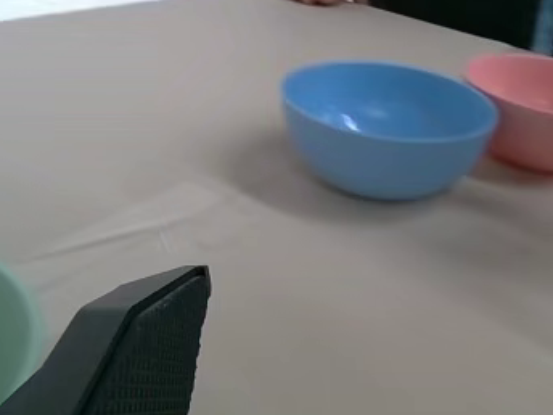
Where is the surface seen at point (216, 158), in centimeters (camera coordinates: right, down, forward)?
(-3.9, -3.2, 43.5)

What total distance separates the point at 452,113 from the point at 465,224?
0.088 metres

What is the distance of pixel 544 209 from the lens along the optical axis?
382mm

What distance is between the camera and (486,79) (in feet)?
1.592

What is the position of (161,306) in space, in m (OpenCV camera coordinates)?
(-0.015, 0.013, 0.086)

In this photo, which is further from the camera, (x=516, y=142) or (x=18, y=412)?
(x=516, y=142)

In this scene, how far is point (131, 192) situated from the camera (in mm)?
393

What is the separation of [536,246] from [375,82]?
0.540 feet

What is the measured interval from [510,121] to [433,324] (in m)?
0.180

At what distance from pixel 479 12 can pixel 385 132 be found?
0.502 m

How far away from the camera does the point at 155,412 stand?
0.264 ft

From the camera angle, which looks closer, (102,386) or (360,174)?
(102,386)

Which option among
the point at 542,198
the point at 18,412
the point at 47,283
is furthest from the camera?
the point at 542,198

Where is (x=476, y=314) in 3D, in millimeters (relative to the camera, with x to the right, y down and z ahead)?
(95, 51, 291)

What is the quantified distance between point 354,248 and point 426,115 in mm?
135

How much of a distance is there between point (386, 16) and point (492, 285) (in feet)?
2.041

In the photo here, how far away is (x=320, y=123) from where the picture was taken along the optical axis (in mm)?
352

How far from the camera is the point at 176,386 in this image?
8.8 centimetres

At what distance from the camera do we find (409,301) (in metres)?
0.301

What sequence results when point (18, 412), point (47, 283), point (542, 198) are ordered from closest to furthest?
point (18, 412)
point (47, 283)
point (542, 198)

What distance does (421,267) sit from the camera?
326 millimetres

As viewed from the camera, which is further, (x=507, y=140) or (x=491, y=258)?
(x=507, y=140)

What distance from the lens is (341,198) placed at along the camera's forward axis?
1.278 ft
